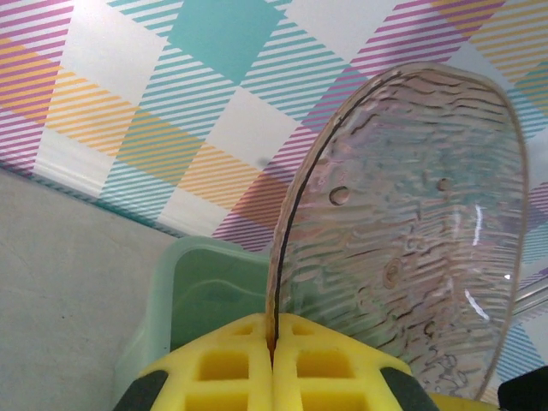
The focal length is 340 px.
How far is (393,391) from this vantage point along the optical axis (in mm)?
56

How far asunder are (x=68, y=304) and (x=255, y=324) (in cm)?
37.1

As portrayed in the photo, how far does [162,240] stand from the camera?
0.501 metres

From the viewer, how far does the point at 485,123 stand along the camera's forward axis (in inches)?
5.25

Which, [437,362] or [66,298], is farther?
[66,298]

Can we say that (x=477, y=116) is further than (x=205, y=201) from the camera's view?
No

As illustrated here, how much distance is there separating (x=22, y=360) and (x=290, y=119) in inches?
14.80

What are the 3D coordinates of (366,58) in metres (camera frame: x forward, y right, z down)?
(0.363, 0.106, -0.161)

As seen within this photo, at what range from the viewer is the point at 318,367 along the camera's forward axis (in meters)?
0.072

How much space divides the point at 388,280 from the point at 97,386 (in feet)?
1.125

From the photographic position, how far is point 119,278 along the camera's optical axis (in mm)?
424

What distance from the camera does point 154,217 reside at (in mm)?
514

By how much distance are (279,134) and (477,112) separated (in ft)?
1.008

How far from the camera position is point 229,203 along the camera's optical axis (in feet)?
1.640

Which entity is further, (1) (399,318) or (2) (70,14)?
(2) (70,14)

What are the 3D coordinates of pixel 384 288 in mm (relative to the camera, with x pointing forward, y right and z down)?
(127, 44, 31)

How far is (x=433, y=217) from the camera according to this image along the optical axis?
0.442 ft

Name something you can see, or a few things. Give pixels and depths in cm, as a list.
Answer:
- upright plate [402,223]: 12.5 cm
